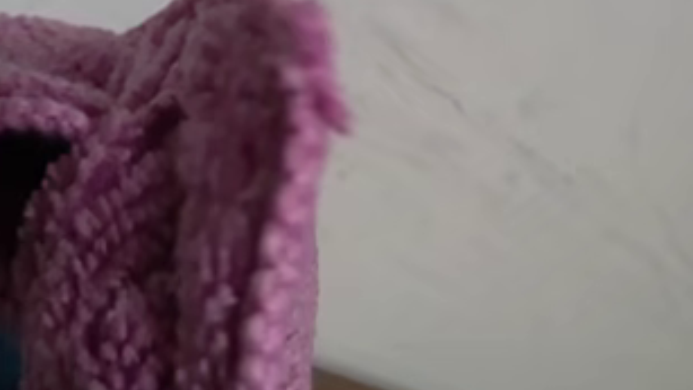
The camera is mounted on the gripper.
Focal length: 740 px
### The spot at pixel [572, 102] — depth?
Looks like 341 mm.

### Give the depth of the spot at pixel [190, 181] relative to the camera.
About 64 mm from the camera.

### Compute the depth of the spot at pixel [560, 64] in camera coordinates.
I'd say 322 mm.

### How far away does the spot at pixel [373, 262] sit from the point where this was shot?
Roughly 388 mm.

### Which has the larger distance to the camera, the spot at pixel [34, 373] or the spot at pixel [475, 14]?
It's the spot at pixel [475, 14].

